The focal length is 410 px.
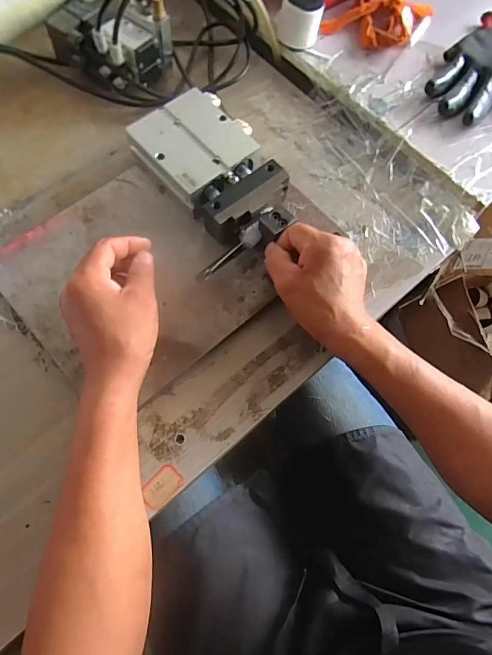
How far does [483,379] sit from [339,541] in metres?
0.518

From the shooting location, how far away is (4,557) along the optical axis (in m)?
0.338

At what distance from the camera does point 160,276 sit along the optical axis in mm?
426

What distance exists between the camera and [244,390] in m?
0.396

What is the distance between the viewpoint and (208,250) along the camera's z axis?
44.1 cm

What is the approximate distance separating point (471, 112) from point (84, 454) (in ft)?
1.826

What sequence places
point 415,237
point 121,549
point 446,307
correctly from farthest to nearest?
1. point 446,307
2. point 415,237
3. point 121,549

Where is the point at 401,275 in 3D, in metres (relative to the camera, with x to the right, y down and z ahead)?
(0.169, -0.056, 0.448)

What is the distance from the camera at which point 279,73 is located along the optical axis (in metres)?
0.559

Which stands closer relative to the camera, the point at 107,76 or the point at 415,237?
the point at 415,237

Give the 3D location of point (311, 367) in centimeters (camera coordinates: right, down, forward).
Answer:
(6.6, 4.0, 40.4)

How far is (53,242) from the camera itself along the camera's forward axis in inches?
17.49

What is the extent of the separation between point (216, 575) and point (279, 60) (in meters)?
0.635

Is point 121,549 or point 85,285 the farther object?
point 85,285

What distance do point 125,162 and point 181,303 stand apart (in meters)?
0.209

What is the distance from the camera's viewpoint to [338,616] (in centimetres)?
40.0

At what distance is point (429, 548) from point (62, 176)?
0.591m

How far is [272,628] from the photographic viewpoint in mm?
409

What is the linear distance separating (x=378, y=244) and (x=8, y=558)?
466mm

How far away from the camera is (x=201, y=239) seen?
44.7 cm

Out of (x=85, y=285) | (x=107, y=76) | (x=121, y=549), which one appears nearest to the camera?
(x=121, y=549)

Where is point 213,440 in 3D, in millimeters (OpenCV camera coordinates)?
(-30, 105, 376)

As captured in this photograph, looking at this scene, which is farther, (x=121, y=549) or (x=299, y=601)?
(x=299, y=601)
